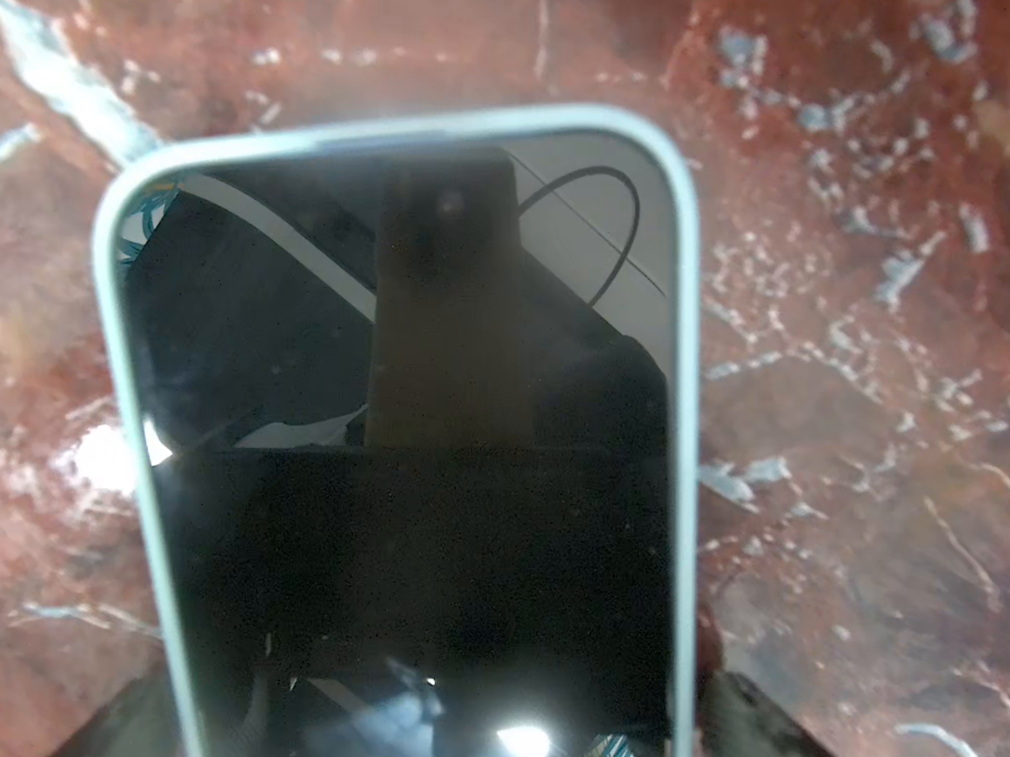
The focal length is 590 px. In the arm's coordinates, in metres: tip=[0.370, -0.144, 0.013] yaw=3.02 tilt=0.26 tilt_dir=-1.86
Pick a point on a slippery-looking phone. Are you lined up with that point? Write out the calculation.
Slippery-looking phone: at (394, 391)
Where the gripper would land: (434, 699)
Gap right in the image ≈ -0.006 m
Gap up in the image ≈ 0.048 m
Image right, in the arm's axes = (cos(yaw), sin(yaw)) = (cos(3.02), sin(3.02)) = (-0.993, 0.121)
Image up, in the arm's axes = (-sin(yaw), cos(yaw)) = (-0.121, -0.993)
Move = gap right × image right + gap up × image up = -0.006 × (-0.993, 0.121) + 0.048 × (-0.121, -0.993) = (0.000, -0.048) m
Goal = tip + move = (0.370, -0.144) + (0.000, -0.048) = (0.370, -0.192) m
Length of the move = √(0.000² + (-0.048)²) = 0.048 m
Lined up (within 0.02 m)? 0.048 ≥ 0.02, so no
